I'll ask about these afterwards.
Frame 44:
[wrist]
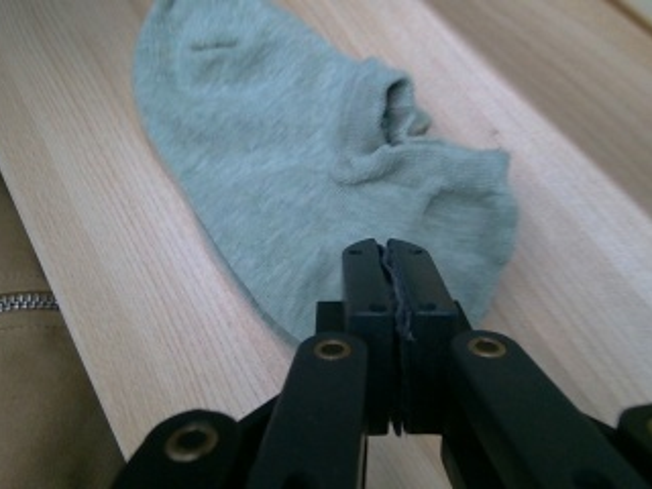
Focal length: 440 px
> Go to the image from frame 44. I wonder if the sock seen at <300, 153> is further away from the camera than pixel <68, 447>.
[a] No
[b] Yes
a
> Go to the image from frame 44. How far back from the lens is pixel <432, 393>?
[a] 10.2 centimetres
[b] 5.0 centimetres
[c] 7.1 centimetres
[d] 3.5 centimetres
c
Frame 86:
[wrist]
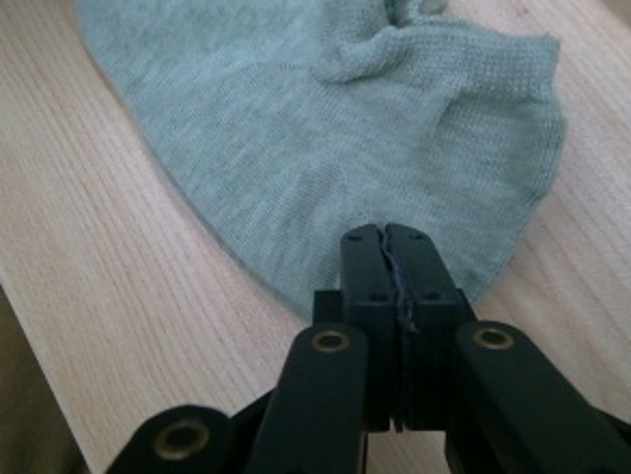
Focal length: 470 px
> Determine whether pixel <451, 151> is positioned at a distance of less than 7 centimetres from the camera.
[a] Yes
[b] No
b
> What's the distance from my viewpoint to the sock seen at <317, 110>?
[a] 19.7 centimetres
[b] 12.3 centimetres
b
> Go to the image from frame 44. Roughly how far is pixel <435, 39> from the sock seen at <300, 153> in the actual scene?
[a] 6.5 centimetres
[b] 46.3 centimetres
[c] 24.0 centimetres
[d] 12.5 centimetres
a
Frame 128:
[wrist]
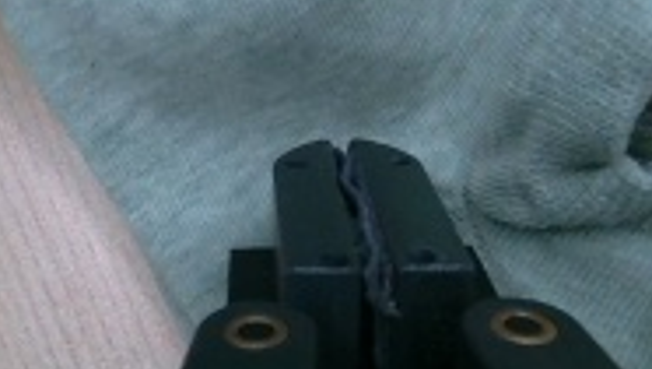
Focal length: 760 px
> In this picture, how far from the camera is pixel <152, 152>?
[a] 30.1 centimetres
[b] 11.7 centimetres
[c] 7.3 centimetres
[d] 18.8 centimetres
b
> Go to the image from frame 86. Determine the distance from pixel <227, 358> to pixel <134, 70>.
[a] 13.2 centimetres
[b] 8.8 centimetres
b
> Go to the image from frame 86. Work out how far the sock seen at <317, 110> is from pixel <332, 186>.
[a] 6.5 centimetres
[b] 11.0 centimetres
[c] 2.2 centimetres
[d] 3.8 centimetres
c
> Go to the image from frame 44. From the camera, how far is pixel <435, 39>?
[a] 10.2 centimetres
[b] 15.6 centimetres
b
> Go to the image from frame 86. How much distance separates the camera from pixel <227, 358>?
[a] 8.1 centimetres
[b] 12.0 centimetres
b
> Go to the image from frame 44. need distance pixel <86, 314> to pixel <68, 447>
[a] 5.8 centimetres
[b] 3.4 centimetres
a
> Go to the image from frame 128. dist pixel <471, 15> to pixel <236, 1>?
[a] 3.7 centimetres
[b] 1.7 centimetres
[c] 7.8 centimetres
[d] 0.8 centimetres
a
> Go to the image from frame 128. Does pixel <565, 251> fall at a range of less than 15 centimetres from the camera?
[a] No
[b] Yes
b
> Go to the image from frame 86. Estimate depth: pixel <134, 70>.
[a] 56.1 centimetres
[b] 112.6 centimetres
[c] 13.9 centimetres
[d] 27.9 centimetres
c
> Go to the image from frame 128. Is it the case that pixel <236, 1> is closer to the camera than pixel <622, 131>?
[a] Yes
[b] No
b
